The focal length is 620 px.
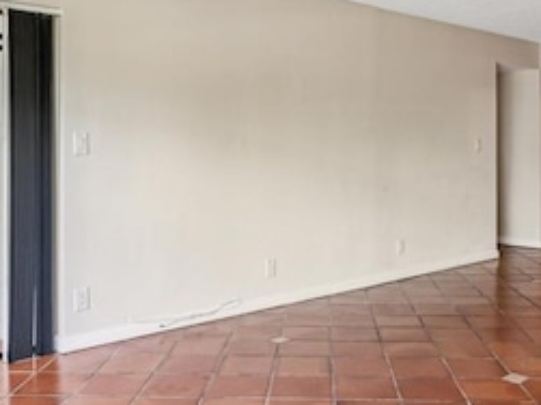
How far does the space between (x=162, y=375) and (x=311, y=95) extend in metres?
2.35

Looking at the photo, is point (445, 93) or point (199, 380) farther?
point (445, 93)

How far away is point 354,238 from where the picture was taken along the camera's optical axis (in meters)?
5.12

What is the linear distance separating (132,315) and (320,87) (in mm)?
2173

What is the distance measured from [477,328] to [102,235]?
2.45 m

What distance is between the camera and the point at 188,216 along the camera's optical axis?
4098 millimetres

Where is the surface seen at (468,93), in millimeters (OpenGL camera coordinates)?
(1984, 1098, -5978)

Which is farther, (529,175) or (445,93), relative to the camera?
(529,175)

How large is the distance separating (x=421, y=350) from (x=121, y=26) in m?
2.63

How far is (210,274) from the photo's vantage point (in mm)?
4261

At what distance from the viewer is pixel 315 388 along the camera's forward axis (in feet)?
10.3

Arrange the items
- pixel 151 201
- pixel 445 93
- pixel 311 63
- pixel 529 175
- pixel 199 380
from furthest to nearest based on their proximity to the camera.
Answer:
pixel 529 175 → pixel 445 93 → pixel 311 63 → pixel 151 201 → pixel 199 380

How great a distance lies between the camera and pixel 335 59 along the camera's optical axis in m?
4.82

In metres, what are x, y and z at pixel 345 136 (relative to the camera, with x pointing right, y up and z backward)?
(0.62, 0.55, -4.94)

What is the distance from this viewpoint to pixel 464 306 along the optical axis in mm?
4597

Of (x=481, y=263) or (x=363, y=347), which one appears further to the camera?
(x=481, y=263)

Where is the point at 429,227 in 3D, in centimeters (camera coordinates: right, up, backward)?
(150, -21, -575)

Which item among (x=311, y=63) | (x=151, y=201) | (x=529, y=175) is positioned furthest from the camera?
(x=529, y=175)

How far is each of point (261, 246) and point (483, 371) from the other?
179cm

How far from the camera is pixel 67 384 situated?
10.7 ft

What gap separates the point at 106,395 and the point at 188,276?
45.2 inches

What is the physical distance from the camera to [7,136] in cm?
345

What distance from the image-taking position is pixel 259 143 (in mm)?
4422
